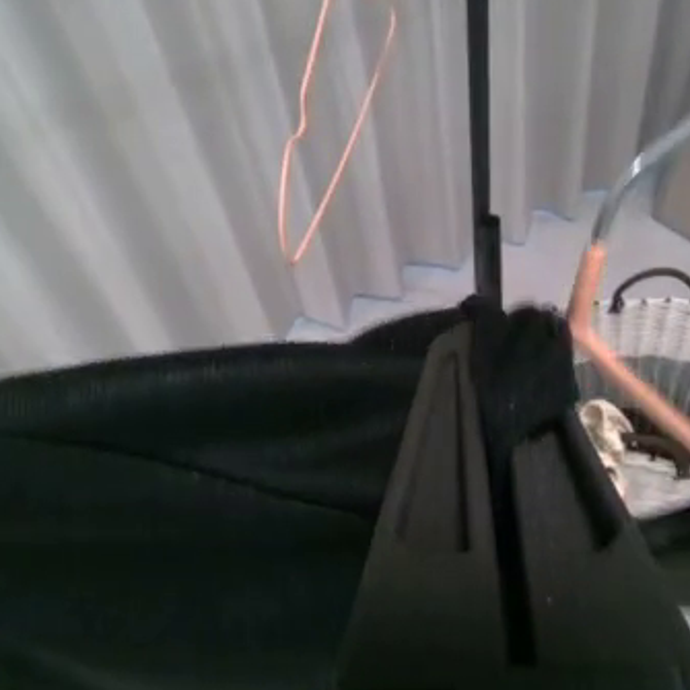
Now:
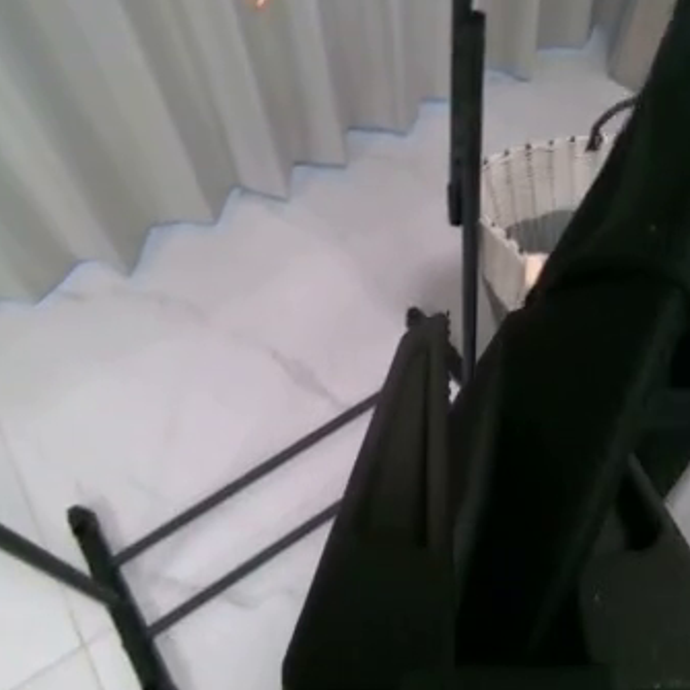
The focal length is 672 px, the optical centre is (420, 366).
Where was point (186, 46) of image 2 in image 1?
[261, 200]
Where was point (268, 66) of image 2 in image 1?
[332, 215]
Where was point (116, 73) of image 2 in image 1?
[199, 223]
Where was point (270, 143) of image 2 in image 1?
[331, 280]
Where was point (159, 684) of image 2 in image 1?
out of view
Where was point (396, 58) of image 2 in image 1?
[449, 205]
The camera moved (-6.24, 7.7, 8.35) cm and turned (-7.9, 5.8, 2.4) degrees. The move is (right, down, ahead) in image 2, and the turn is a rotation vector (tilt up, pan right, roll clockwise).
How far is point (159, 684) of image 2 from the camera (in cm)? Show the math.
In image 1: out of view, so can't triangulate
Depth ≈ 99.0 cm
